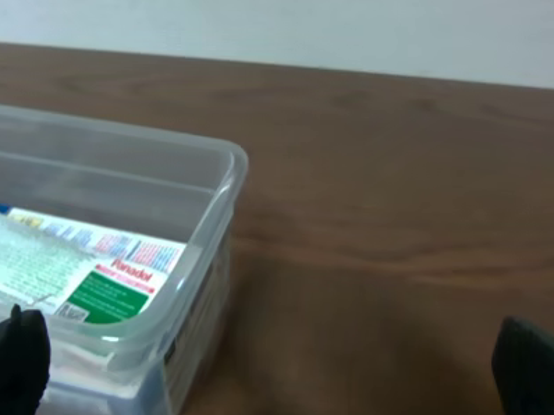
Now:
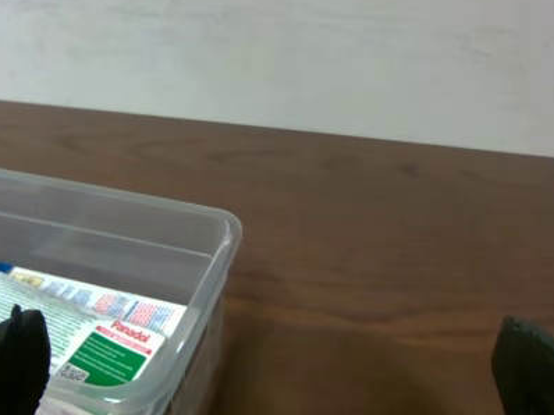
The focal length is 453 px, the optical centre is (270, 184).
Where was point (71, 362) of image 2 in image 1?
[70, 301]
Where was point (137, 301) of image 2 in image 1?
[139, 241]
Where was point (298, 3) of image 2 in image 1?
out of view
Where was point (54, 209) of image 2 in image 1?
[49, 146]
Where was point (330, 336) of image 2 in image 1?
[341, 275]
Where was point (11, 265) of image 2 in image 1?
[10, 206]
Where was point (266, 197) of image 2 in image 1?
[274, 135]
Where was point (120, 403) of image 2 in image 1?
[121, 341]
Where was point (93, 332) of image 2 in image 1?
[93, 271]
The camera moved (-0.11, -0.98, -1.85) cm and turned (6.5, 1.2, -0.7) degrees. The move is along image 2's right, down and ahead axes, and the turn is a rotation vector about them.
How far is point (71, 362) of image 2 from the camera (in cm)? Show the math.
Same point in image 1: (70, 301)
Lens distortion: small
With the camera's turn undone = (70, 301) rotated by (-6.5, -1.2, 0.7) degrees = (49, 357)
Shift in x = 49 - 71 = -22 px
Pixels from centre = 49 - 270 = -221 px
Depth = (focal length * move right - pixels from centre * move ahead) / shift = (453 * (-0.11) - (-221) * (-1.85)) / (-22) = (-49.83 - 408.85) / (-22) = -458.68 / (-22) = 20.8 cm
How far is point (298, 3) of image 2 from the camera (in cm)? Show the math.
Same point in image 1: out of view, so can't triangulate
Depth by eye ~ 53.5 cm
